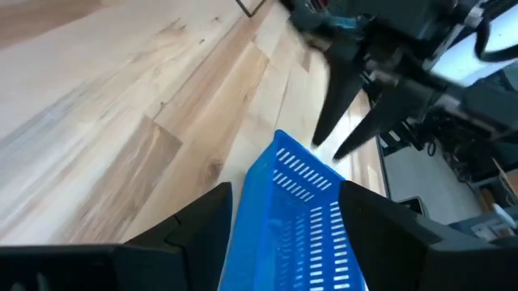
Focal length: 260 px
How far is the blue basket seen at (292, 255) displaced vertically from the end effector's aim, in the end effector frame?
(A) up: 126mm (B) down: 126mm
(B)

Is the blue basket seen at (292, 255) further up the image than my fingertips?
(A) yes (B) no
(B)

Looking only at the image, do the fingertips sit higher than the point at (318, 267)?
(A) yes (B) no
(A)

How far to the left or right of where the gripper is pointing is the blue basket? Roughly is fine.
right: 19mm

